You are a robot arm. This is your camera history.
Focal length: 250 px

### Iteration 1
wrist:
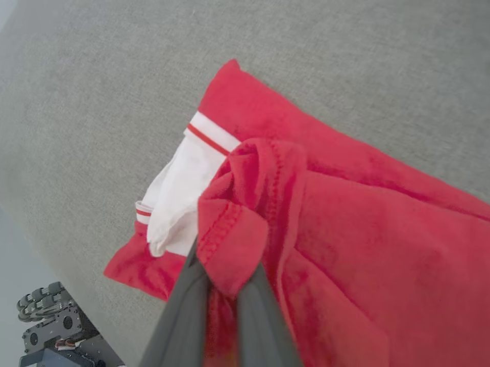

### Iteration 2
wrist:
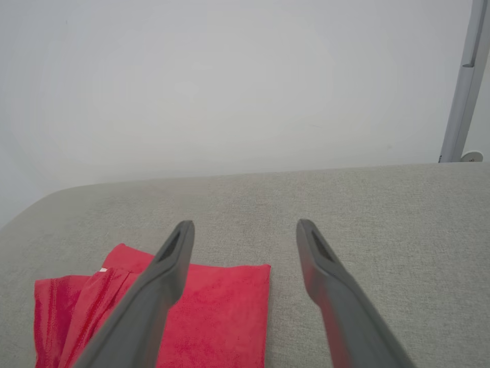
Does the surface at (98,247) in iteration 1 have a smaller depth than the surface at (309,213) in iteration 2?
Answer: yes
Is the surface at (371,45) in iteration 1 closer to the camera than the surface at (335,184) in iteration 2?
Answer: yes
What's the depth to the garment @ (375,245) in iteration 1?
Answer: 14.2cm
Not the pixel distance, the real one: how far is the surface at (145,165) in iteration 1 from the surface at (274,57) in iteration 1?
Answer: 13.6cm
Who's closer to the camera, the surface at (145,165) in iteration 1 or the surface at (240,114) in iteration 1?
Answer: the surface at (240,114) in iteration 1
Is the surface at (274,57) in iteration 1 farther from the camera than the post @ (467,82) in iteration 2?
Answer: no
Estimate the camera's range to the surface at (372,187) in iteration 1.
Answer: 14.7cm
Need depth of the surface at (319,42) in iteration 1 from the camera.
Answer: 18.9cm
